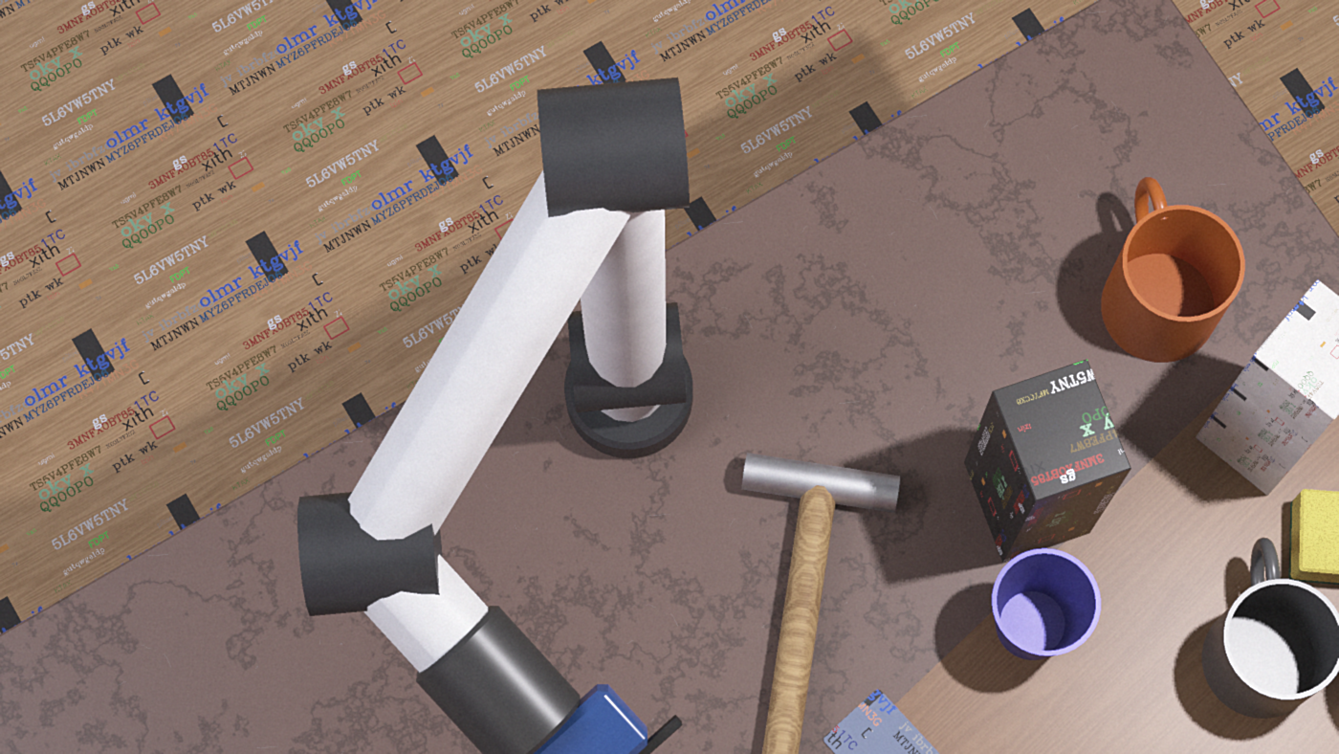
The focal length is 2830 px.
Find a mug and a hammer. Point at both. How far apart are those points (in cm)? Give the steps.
Mug: at (1271, 642), depth ≈ 199.4 cm
Hammer: at (807, 571), depth ≈ 198.7 cm
Difference across the image ≈ 33.1 cm
Depth difference = 199.4 - 198.7 = 0.7 cm
Total distance = √(difference across the image² + depth difference²) = √(33.1² + 0.7²) = 33.1 cm
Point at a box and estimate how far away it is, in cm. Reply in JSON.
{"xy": [1045, 460], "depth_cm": 183.3}
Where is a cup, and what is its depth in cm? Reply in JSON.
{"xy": [1044, 604], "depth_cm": 200.2}
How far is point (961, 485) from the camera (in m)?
2.030
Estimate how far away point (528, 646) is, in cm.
162.2
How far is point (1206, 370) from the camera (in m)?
2.052
